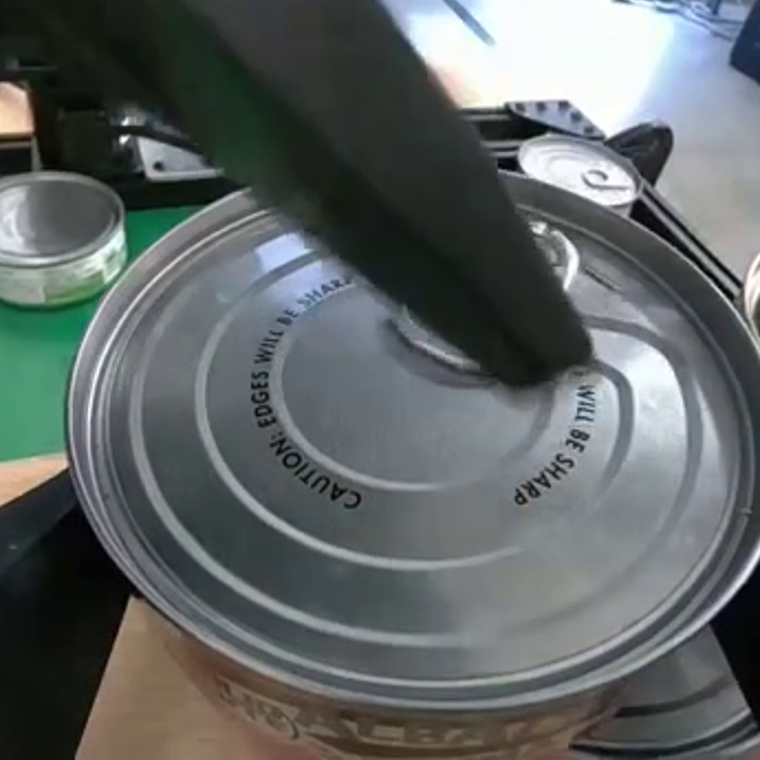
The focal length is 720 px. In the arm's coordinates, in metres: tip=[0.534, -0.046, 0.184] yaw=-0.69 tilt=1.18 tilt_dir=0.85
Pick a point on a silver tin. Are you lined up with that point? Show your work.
Silver tin: pixel (428, 479)
Where the gripper would land, going straight down: (424, 486)
Offset right in the image ≈ -0.005 m
Offset up in the image ≈ -0.019 m
Image right, in the arm's axes = (cos(yaw), sin(yaw)) = (cos(-0.69), sin(-0.69)) = (0.771, -0.637)
Image up, in the arm's axes = (-sin(yaw), cos(yaw)) = (0.637, 0.771)
Move = offset right · image right + offset up · image up = -0.005 · (0.771, -0.637) + (-0.019) · (0.637, 0.771) = (-0.016, -0.011) m
Target = tip + move = (0.534, -0.046) + (-0.016, -0.011) = (0.518, -0.057) m
Distance to move = √((-0.016)² + (-0.011)²) = 0.019 m
Lined up (within 0.02 m)? 0.019 < 0.02, so yes
